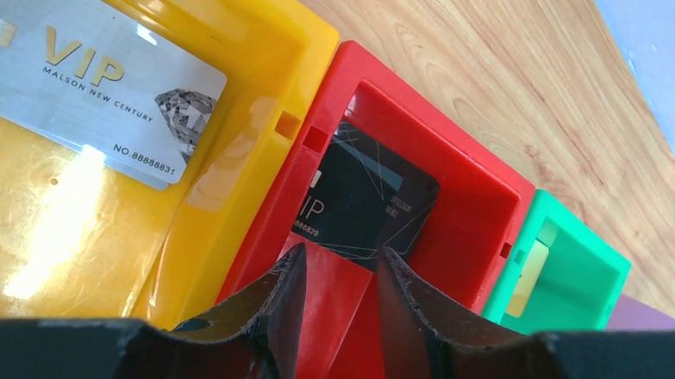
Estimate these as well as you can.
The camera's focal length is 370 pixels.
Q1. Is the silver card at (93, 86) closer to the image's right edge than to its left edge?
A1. No

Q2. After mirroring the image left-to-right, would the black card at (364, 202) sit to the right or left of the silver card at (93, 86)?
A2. Left

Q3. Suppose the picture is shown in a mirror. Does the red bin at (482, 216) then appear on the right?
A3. No

